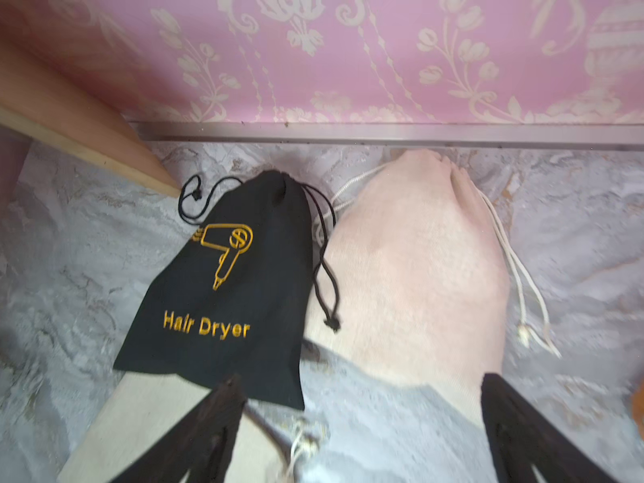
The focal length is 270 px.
Q: Suppose the frame were flipped horizontally; would the black pouch then be rightward of the white drawstring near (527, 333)?
A: Yes.
Q: Suppose the black pouch is moved to where the white drawstring now sits. Which way does it go in the image, left or right?
A: Right.
